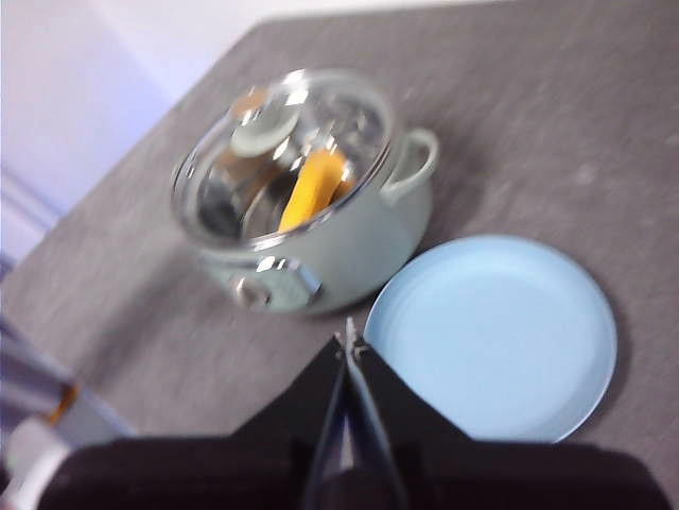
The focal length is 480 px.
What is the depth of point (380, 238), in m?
0.427
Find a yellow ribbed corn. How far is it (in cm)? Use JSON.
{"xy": [319, 177], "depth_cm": 49.6}
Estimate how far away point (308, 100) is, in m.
0.514
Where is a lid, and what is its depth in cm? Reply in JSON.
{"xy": [237, 181], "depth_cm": 53.7}
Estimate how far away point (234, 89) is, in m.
0.877
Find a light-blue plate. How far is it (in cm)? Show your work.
Pixel: (495, 328)
Endpoints: (413, 261), (593, 407)
Size in pixels = √((593 − 413)² + (407 − 261)²) = 232 px
Physical size ≈ 19.4 cm
Depth = focal length × physical size ÷ size in pixels = 480 × 19.4 ÷ 232 = 40.1 cm
